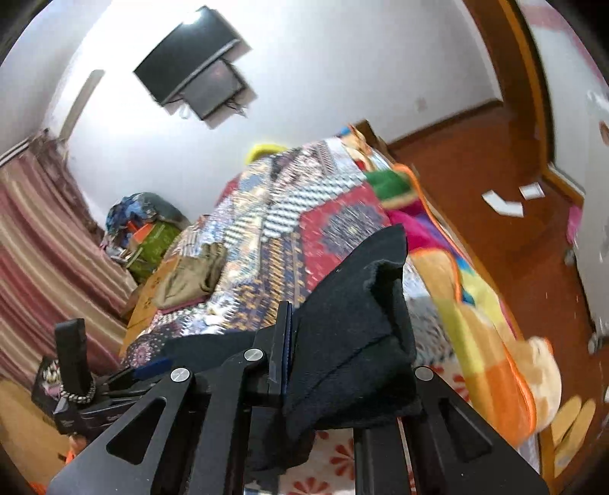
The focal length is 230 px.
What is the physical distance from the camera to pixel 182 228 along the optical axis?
1.986 m

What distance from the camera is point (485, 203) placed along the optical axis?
808mm

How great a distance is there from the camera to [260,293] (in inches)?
15.96

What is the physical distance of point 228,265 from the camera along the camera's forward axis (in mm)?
528

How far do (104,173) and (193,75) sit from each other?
50.53 inches

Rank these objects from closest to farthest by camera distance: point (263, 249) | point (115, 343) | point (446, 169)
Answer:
point (263, 249), point (446, 169), point (115, 343)

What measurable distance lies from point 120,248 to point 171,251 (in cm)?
91.4

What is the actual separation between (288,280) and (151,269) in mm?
1775

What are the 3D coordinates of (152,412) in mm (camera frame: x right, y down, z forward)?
(-45, 50, 50)

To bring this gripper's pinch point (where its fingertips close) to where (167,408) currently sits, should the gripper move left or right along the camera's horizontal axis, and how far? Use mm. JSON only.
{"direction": "left", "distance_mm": 39}

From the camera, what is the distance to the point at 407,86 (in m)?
1.235

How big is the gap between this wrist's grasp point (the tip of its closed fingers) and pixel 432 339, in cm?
15.3

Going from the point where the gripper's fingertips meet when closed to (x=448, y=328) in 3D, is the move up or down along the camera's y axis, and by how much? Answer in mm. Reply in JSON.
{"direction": "down", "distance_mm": 39}

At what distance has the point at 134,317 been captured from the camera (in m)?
0.930

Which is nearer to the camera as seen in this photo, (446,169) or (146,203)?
(446,169)

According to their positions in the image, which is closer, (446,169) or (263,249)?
(263,249)

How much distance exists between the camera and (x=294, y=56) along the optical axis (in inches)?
44.80

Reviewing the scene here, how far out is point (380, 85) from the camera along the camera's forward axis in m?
1.255

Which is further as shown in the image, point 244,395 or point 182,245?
point 182,245

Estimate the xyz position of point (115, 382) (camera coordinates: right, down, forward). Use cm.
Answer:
(-20.2, 14.5, 17.3)

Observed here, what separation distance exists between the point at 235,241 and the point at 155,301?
34.6 centimetres

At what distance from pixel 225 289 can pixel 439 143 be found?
63.21 inches

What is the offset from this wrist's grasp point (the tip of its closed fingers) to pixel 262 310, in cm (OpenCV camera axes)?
(-5.6, 5.4, 22.8)

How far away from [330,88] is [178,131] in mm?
1141

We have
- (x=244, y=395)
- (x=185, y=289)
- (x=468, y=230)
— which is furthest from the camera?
(x=468, y=230)

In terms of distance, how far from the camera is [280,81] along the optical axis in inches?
49.59

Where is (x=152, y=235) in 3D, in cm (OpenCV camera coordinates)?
(-116.9, -13.9, 165.1)
